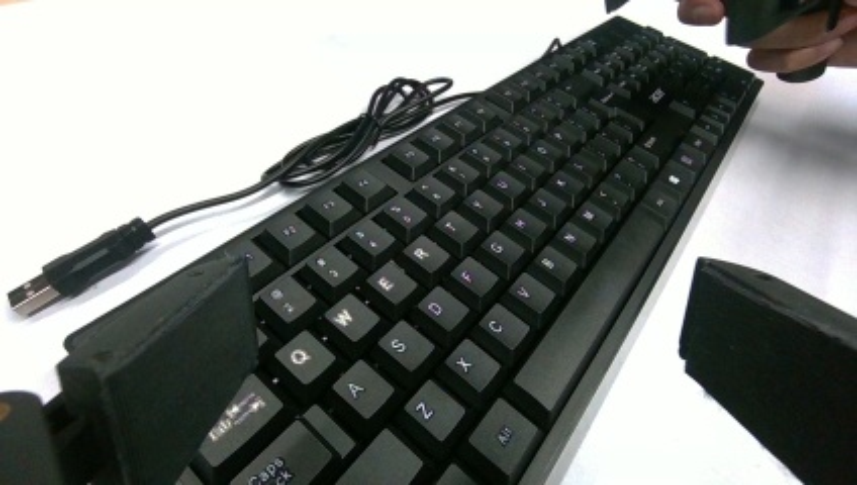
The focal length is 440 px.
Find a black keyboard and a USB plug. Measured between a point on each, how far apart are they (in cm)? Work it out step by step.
Black keyboard: at (455, 269), depth: about 16.0 cm
USB plug: at (79, 267), depth: about 15.1 cm
Offset across the image: about 13.1 cm
Depth offset = 16.0 - 15.1 = 0.9 cm
Straight-line distance = sqrt(offset across the image^2 + depth offset^2) = sqrt(13.1^2 + 0.9^2) = 13.1 cm
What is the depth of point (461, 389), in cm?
13.4
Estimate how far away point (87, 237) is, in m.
0.17
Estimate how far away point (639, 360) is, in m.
0.17
